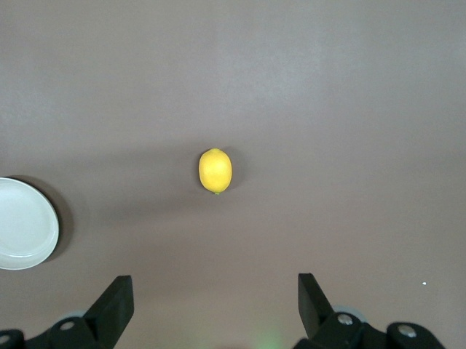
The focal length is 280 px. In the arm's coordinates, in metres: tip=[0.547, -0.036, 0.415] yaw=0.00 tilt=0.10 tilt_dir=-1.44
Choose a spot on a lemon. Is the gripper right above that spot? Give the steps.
Lemon: pixel (214, 163)
Spot straight below the gripper: (224, 163)
Error right in the image ≈ -0.018 m
Error up in the image ≈ 0.001 m
Image right, in the arm's axes = (cos(yaw), sin(yaw)) = (cos(0.00), sin(0.00)) = (1.000, 0.000)
Image up, in the arm's axes = (-sin(yaw), cos(yaw)) = (0.000, 1.000)
Move = error right × image right + error up × image up = -0.018 × (1.000, 0.000) + 0.001 × (0.000, 1.000) = (-0.018, 0.001) m
New position = tip + move = (0.547, -0.036) + (-0.018, 0.001) = (0.529, -0.035) m
Length of the move = √((-0.018)² + 0.001²) = 0.018 m
Lined up (within 0.02 m)? 0.018 < 0.02, so yes
